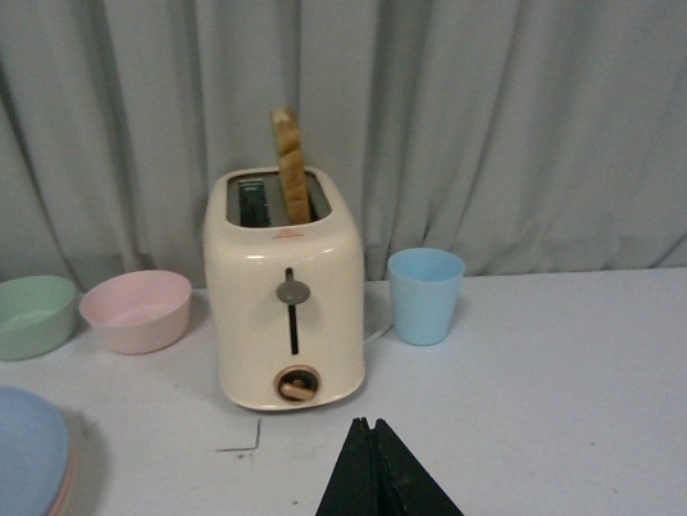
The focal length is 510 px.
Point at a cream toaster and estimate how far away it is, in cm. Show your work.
Position in the image: (285, 283)
Edges: (209, 294), (363, 282)
Apparent span = sqrt((363 - 209)^2 + (294 - 282)^2) = 154 px
Actual span ≈ 12.3 cm
Distance from the camera = focal length * actual span / apparent span = 510 * 12.3 / 154 = 40.7 cm
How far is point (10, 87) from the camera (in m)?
0.49
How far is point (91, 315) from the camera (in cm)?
55.0
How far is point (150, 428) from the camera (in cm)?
44.5
